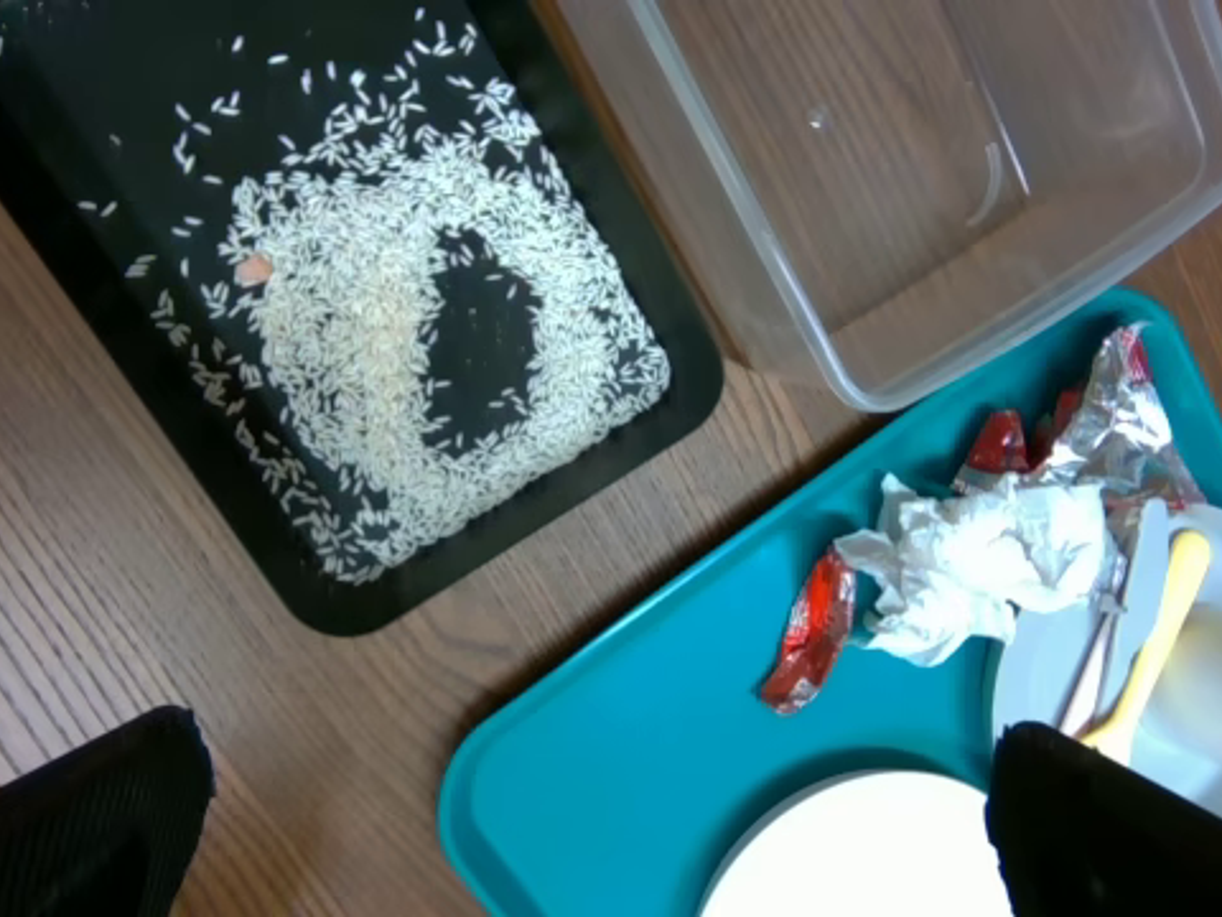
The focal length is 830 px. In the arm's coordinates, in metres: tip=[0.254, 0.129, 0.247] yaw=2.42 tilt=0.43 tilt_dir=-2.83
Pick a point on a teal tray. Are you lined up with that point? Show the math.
Teal tray: pixel (617, 775)
Spot straight below the gripper: (457, 484)
Offset right in the image ≈ 0.070 m
Offset up in the image ≈ -0.133 m
Image right, in the arm's axes = (cos(yaw), sin(yaw)) = (cos(2.42), sin(2.42)) = (-0.751, 0.661)
Image up, in the arm's axes = (-sin(yaw), cos(yaw)) = (-0.661, -0.751)
Move = offset right × image right + offset up × image up = 0.070 × (-0.751, 0.661) + (-0.133) × (-0.661, -0.751) = (0.035, 0.146) m
Goal = tip + move = (0.254, 0.129) + (0.035, 0.146) = (0.289, 0.275) m
Distance to move = √(0.035² + 0.146²) = 0.150 m
Lined up (within 0.02 m)? 0.150 ≥ 0.02, so no
